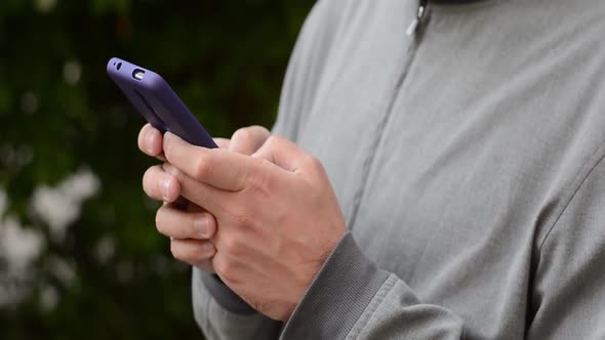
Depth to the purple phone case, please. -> ~82.2 centimetres.
